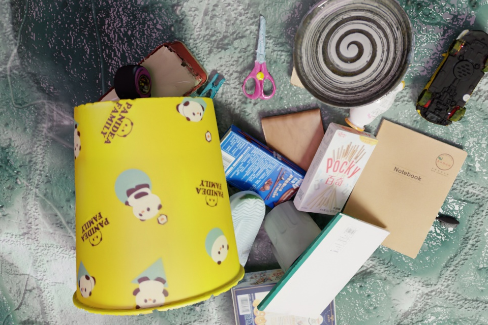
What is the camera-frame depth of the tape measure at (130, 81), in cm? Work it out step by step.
Edge pixels: (113, 81), (151, 81)
Actual span parallel to the image plane ≈ 5.6 cm
Span in pixels = 151 − 113 = 38 px
Focal length ≈ 470 px
Distance = focal length × actual span ÷ span in pixels = 470 × 5.6 ÷ 38 = 69.3 cm
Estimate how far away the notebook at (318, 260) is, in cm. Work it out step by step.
Edge pixels: (259, 310), (388, 231)
Actual span parallel to the image plane ≈ 24.7 cm
Span in pixels = √((388 − 259)² + (310 − 231)²) = 151 px
Distance = focal length × actual span ÷ span in pixels = 470 × 24.7 ÷ 151 = 76.9 cm
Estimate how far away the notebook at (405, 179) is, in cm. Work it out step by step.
Edge pixels: (428, 136), (381, 244)
Actual span parallel to the image plane ≈ 19.8 cm
Span in pixels = √((428 − 381)² + (244 − 136)²) = 118 px
Distance = focal length × actual span ÷ span in pixels = 470 × 19.8 ÷ 118 = 78.9 cm
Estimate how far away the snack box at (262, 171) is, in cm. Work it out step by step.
Edge pixels: (220, 143), (296, 192)
Actual span parallel to the image plane ≈ 15.0 cm
Span in pixels = √((296 − 220)² + (192 − 143)²) = 90 px
Distance = focal length × actual span ÷ span in pixels = 470 × 15.0 ÷ 90 = 78.3 cm
